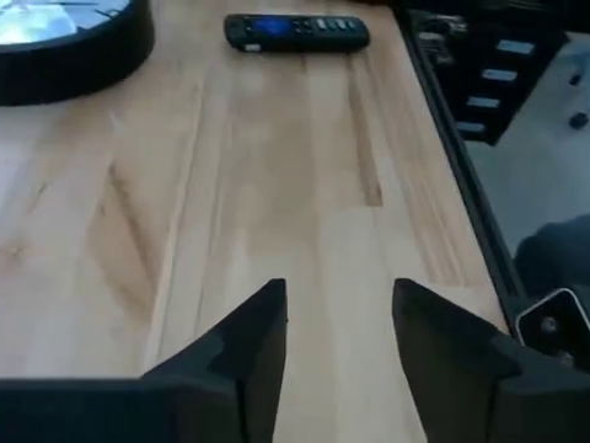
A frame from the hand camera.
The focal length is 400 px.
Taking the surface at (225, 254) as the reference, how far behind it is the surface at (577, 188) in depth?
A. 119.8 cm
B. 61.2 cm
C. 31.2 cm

A

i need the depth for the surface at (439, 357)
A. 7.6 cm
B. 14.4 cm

A

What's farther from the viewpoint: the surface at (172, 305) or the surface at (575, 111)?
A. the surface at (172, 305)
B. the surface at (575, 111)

B

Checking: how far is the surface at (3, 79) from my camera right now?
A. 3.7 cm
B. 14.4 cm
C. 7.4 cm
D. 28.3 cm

D

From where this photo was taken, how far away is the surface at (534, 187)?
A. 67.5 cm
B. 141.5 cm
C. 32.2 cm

B

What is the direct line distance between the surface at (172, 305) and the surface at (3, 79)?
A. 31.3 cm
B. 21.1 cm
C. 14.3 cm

B

